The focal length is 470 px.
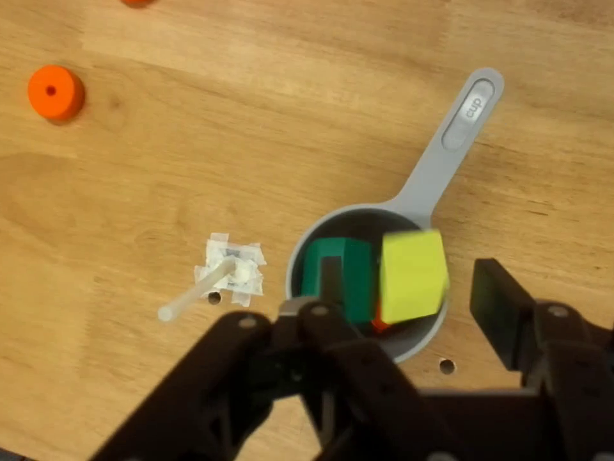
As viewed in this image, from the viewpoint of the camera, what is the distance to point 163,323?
328 mm

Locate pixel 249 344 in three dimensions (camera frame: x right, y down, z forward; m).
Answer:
(-0.013, 0.026, 0.109)

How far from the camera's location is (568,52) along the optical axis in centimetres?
27.9

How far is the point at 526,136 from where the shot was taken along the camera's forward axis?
0.28 metres

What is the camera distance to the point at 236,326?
115mm

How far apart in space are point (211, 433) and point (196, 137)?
25.9 cm

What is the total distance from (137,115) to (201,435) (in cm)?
28.7

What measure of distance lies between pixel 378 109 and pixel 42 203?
24.5 centimetres

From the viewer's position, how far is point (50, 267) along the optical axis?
0.34 metres

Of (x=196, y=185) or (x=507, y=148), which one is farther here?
(x=196, y=185)

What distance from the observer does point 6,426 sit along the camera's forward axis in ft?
1.15

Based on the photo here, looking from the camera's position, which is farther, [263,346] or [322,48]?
[322,48]

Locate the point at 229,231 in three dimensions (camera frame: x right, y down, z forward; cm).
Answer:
(-5.2, 0.1, 31.8)

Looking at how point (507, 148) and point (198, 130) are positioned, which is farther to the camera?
point (198, 130)

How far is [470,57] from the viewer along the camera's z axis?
28.9 cm

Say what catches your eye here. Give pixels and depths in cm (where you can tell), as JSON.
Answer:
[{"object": "orange-red block", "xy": [57, 93], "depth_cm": 32.7}, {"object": "green block", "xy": [357, 276]}, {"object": "yellow block", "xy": [414, 276], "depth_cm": 19.4}]

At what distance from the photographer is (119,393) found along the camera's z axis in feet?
1.10

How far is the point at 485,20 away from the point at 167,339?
29.4cm
